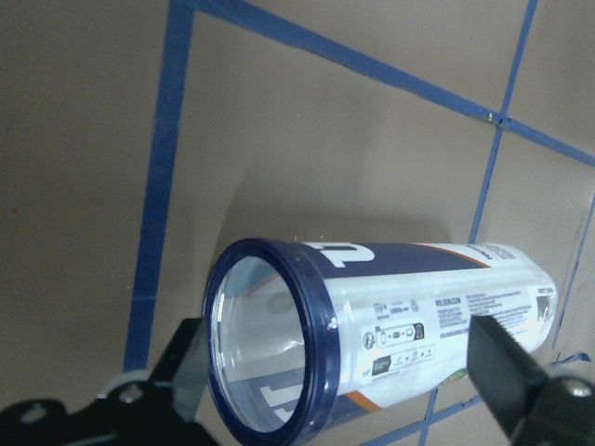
**Which has the larger depth value, the spot at 231,389 or the spot at 426,189?**
the spot at 426,189

**I'd like the distance from the camera to the spot at 507,74. [metres]**
0.305 meters

**What's the camera's distance to the spot at 471,410 (metres)?**
0.400 meters

**In terms of depth, which comes first from the camera: the spot at 135,302 or the spot at 90,83?**
the spot at 90,83

**distance the spot at 231,389 and the spot at 507,74
[metres]**
0.275 meters

**distance camera the spot at 362,32
[metres]**
0.214 meters

